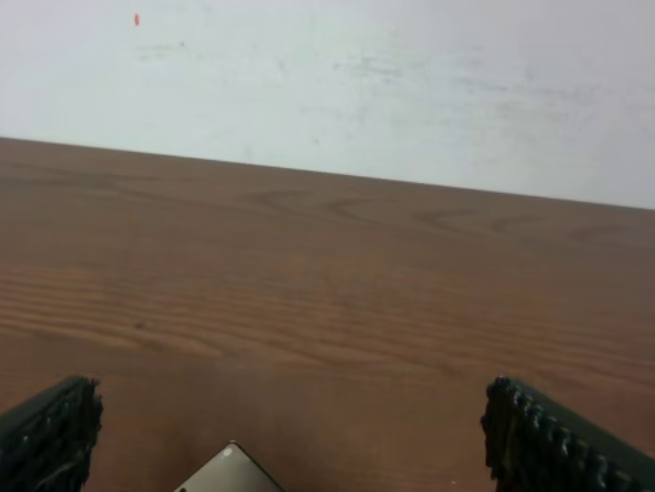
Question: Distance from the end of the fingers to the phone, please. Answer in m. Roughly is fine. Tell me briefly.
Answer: Around 0.17 meters to the phone.

